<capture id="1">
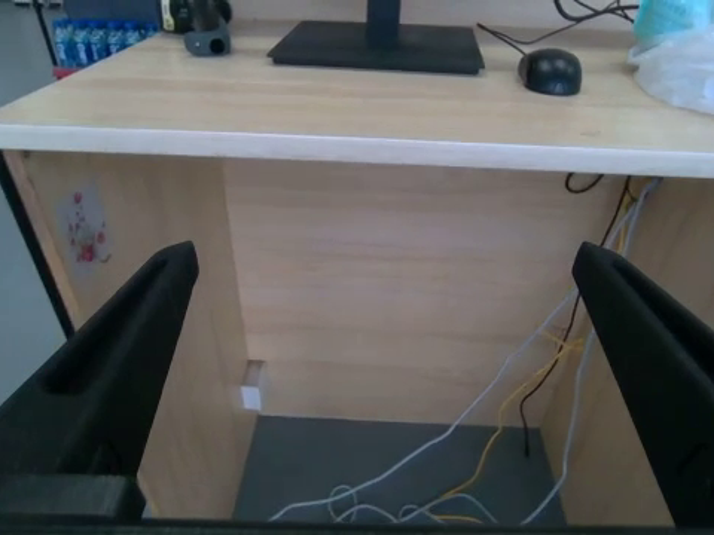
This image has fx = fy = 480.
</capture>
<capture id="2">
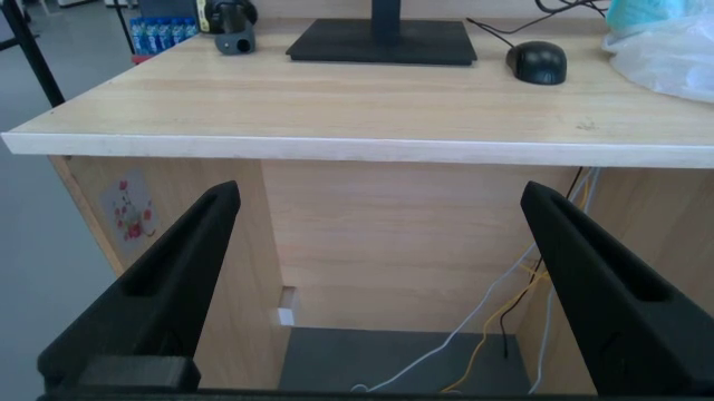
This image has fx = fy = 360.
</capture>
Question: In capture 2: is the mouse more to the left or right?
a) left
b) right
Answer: b

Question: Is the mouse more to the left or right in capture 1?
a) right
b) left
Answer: a

